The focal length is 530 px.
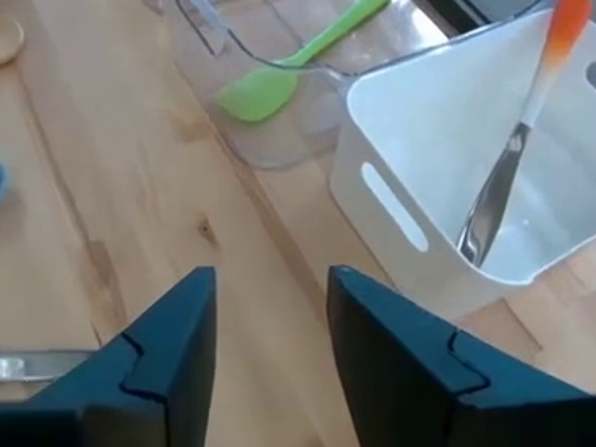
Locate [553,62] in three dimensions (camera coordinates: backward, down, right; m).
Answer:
(-0.352, -0.103, 0.161)

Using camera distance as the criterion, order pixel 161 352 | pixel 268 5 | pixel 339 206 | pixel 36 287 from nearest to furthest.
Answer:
pixel 161 352 < pixel 36 287 < pixel 339 206 < pixel 268 5

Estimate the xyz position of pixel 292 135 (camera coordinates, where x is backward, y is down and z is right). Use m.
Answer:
(-0.377, -0.063, -0.005)

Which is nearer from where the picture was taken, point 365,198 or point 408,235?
point 408,235

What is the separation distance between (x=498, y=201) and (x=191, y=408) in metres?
0.30

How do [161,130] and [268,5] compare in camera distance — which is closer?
[161,130]

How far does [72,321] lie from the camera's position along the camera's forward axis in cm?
28.4

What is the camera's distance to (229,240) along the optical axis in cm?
32.8

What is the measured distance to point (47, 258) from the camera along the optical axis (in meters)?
0.30

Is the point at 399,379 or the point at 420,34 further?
the point at 420,34

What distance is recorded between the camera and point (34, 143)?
335 millimetres

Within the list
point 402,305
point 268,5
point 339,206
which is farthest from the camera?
point 268,5

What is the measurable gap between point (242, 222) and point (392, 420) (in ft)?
0.86

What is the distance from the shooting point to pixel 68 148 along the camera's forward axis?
1.111 feet

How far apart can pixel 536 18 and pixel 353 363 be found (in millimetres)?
335

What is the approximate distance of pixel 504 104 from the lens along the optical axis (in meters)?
0.36

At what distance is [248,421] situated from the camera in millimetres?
279

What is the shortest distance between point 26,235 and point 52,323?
0.195 ft

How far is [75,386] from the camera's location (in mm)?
58

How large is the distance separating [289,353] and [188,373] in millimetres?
239

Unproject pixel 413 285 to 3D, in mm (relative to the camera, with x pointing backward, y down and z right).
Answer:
(-312, 35, 64)

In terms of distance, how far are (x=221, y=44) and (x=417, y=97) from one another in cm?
13.0

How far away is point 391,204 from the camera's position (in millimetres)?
295
